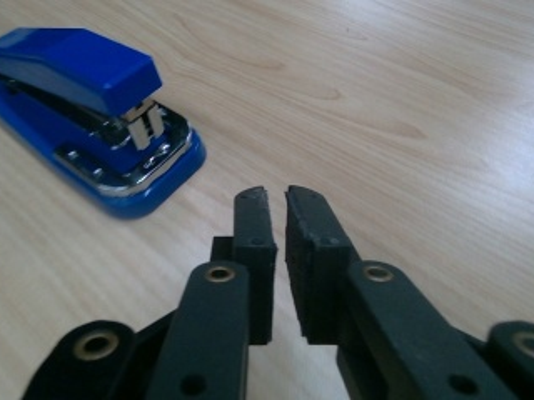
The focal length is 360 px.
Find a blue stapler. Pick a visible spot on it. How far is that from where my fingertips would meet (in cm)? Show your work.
Where the fingertips would meet: pixel (276, 227), depth ≈ 11.2 cm
Blue stapler: pixel (67, 85), depth ≈ 13.6 cm
Ahead = object depth - fingertip depth = 13.6 - 11.2 = 2.4 cm
Right of the fingertips ≈ -7.7 cm
Down from the fingertips ≈ -5.2 cm
Total distance = √(ahead² + right² + down²) = √(2.4² + (-7.7)² + (-5.2)²) = 9.6 cm
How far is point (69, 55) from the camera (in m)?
0.135
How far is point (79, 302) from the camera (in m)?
0.139
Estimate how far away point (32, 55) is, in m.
0.144
